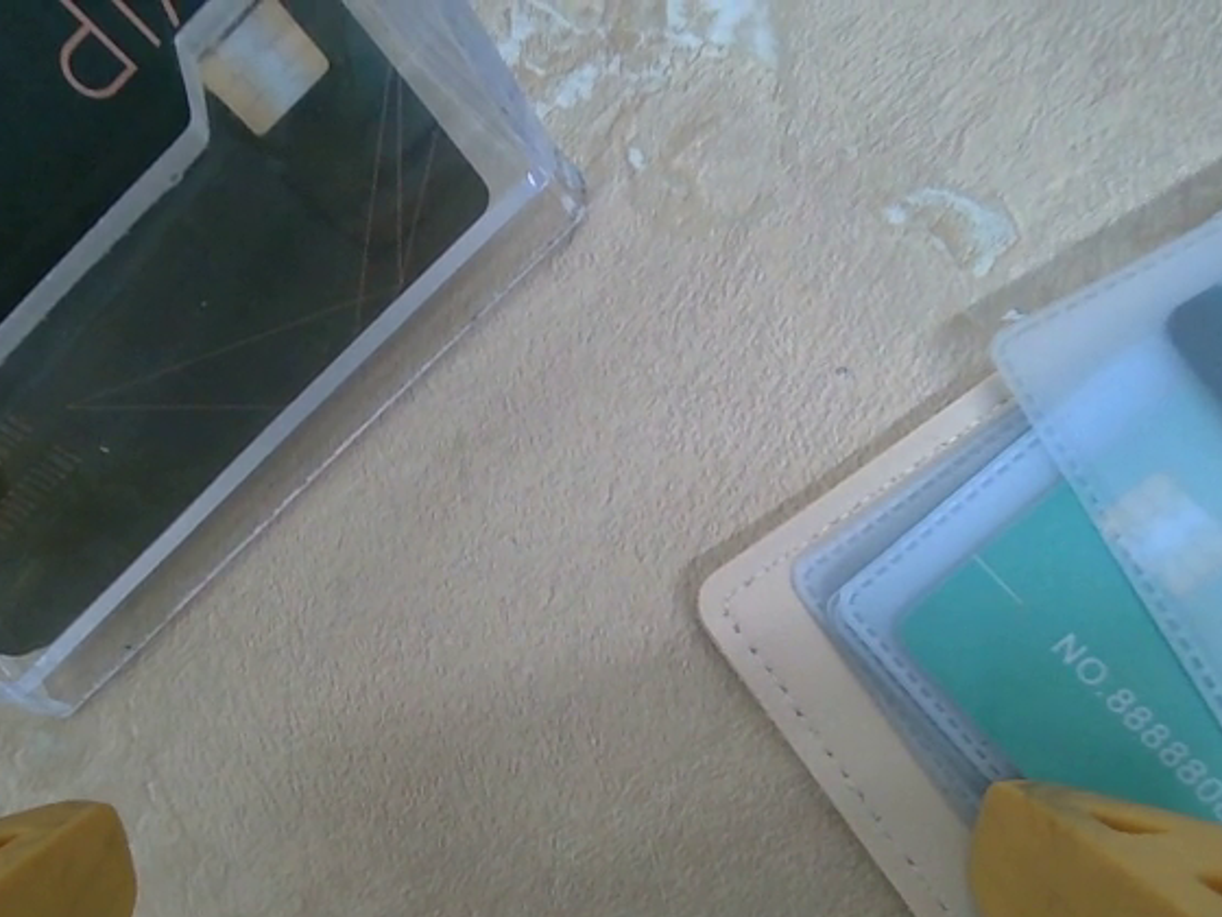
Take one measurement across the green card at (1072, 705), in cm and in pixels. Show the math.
Real span ≈ 2.0 cm
Edge pixels: (1004, 751), (1166, 643)
Span in the image = √((1166 - 1004)² + (751 - 643)²) = 195 px
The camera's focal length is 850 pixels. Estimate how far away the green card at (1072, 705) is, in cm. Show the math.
Depth = focal length × real span / span in the image = 850 × 2.0 / 195 = 8.7 cm
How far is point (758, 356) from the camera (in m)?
0.107
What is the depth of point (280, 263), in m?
0.100
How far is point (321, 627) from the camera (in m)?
0.116
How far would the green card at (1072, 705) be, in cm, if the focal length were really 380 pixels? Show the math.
Depth = focal length × real span / span in the image = 380 × 2.0 / 195 = 3.9 cm
